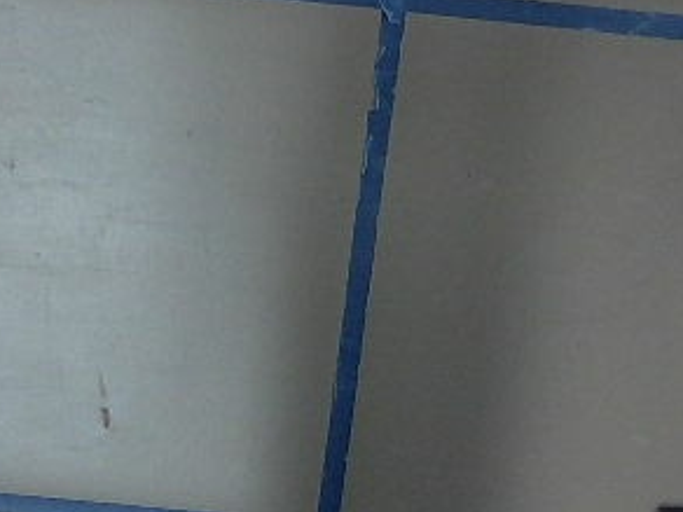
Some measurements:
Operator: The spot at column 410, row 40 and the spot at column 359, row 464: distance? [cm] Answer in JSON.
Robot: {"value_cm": 18.9}
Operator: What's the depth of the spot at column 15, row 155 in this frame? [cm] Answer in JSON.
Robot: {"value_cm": 44.3}
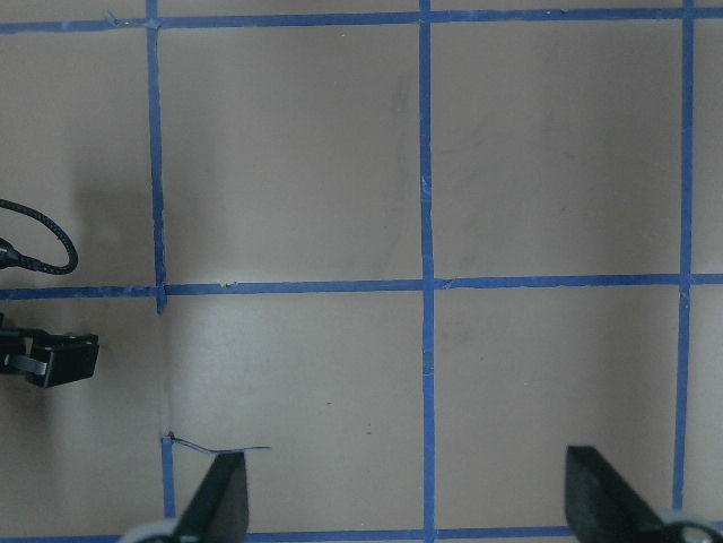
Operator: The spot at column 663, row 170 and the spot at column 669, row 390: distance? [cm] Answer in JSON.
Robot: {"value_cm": 20.6}
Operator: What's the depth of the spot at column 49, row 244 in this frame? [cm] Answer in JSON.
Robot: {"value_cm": 47.7}
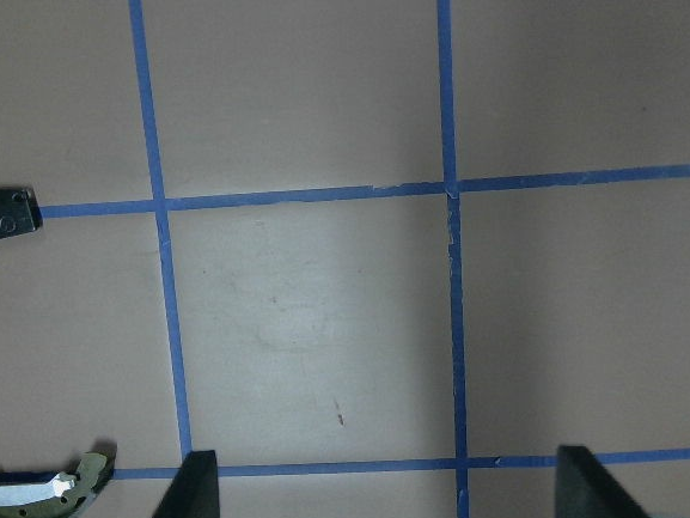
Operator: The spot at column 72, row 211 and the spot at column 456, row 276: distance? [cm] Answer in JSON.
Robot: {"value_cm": 32.4}
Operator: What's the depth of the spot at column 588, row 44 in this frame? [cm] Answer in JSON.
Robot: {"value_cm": 42.1}
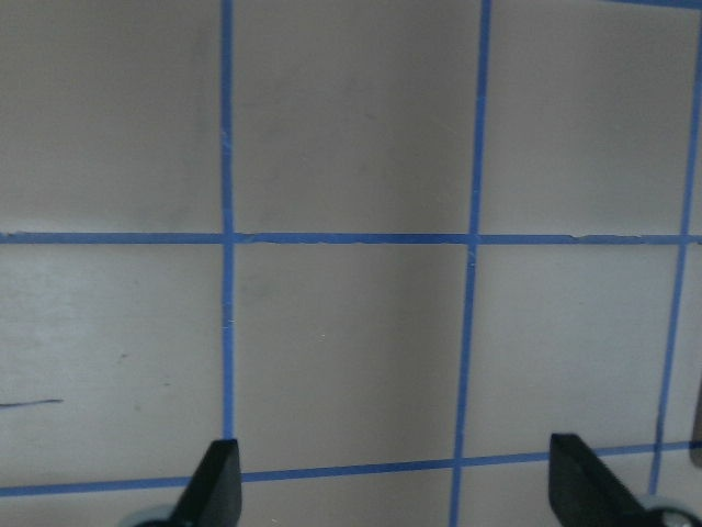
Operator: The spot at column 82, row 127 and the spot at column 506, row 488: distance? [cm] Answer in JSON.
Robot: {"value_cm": 55.5}
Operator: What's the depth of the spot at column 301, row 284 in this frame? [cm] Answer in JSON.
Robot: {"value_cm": 48.7}
